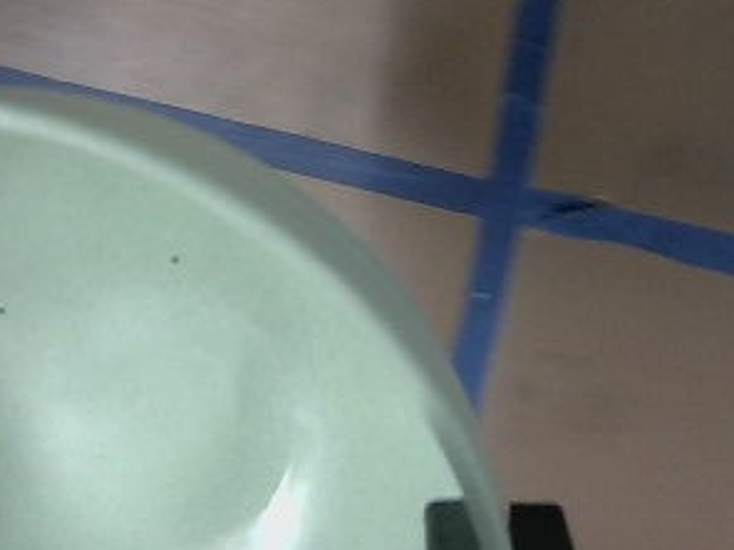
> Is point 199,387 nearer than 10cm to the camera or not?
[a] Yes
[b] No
b
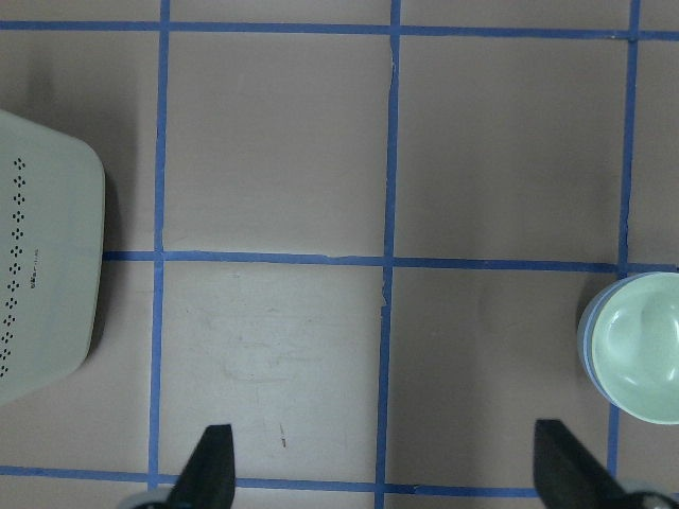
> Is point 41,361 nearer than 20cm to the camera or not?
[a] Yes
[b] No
b
